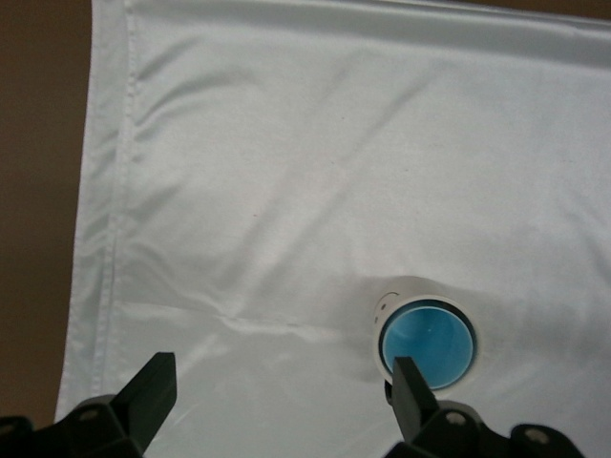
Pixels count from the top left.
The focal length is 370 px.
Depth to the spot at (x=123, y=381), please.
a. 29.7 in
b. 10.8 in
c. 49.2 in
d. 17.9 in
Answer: d.
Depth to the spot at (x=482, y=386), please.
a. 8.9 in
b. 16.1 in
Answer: b.
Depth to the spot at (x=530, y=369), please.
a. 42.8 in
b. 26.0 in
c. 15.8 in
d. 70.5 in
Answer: c.
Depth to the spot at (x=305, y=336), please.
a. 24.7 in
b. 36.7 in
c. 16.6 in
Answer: c.
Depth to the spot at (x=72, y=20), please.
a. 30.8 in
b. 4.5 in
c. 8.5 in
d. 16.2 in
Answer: d.
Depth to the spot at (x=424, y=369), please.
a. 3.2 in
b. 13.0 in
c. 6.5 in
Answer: b.
